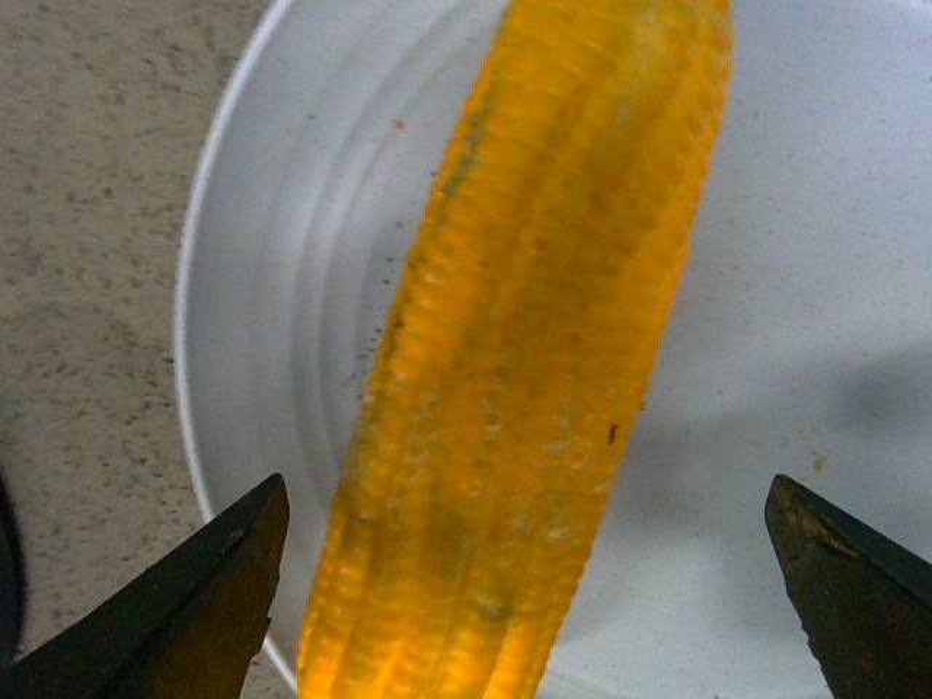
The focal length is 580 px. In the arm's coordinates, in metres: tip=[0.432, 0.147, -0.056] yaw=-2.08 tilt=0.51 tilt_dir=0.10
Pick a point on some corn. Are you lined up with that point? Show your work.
Corn: pixel (529, 312)
Going straight down, the gripper lands at: (512, 486)
Gap right in the picture ≈ 0.004 m
Gap up in the picture ≈ 0.031 m
Picture right, in the arm's axes = (cos(yaw), sin(yaw)) = (cos(-2.08), sin(-2.08)) = (-0.487, -0.873)
Picture up, in the arm's axes = (-sin(yaw), cos(yaw)) = (0.873, -0.487)
Move = gap right × picture right + gap up × picture up = 0.004 × (-0.487, -0.873) + 0.031 × (0.873, -0.487) = (0.025, -0.019) m
New position = tip + move = (0.432, 0.147) + (0.025, -0.019) = (0.457, 0.128) m
Length of the move = √(0.025² + (-0.019)²) = 0.031 m
Lined up (within 0.02 m)? 0.031 ≥ 0.02, so no
